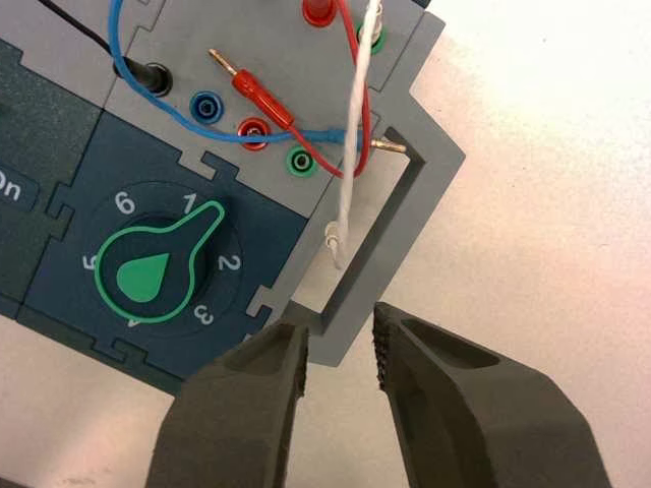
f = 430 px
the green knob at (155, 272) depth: 0.174 meters
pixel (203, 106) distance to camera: 0.180 meters
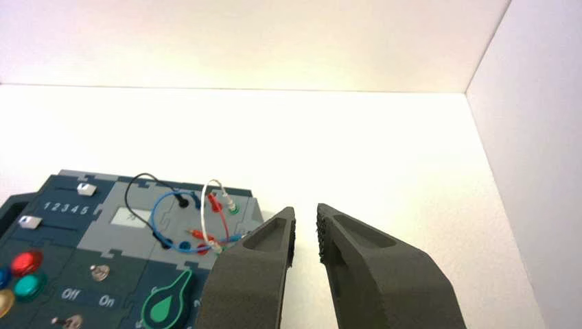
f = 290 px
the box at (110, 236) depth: 0.362 meters
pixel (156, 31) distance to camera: 0.557 meters
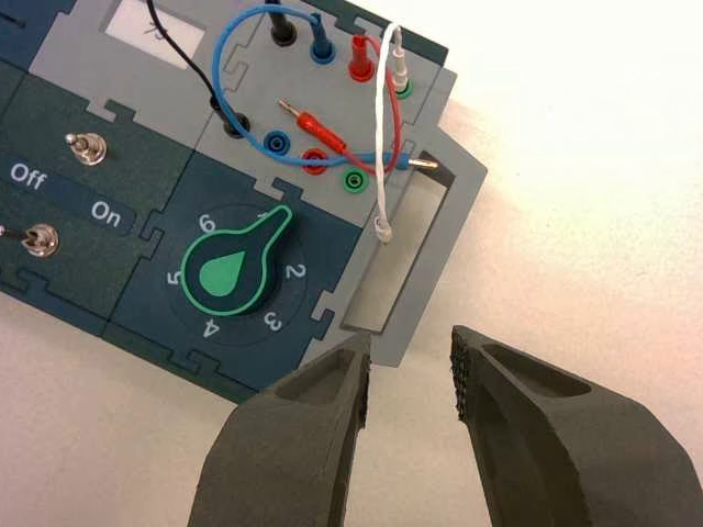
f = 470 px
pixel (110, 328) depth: 0.249 meters
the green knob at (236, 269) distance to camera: 0.227 meters
